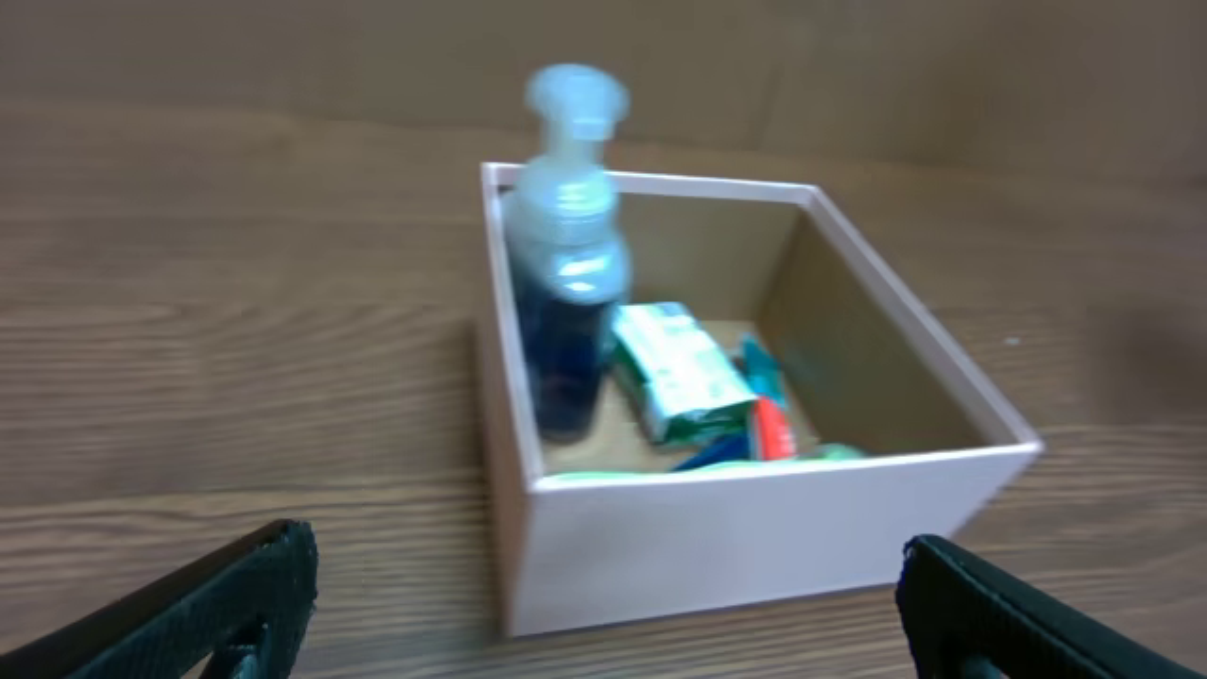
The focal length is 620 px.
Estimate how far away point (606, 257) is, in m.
0.253
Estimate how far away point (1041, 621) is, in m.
0.067
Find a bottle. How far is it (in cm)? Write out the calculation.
Location: (568, 253)
Edges: (510, 254), (627, 252)
Apparent size = √((627 − 510)² + (254 − 252)²) = 117 px
Physical size ≈ 4.9 cm
Depth = focal length × physical size ÷ apparent size = 620 × 4.9 ÷ 117 = 26.0 cm
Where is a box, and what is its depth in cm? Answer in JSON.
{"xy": [647, 546], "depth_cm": 20.8}
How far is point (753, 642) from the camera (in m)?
0.252
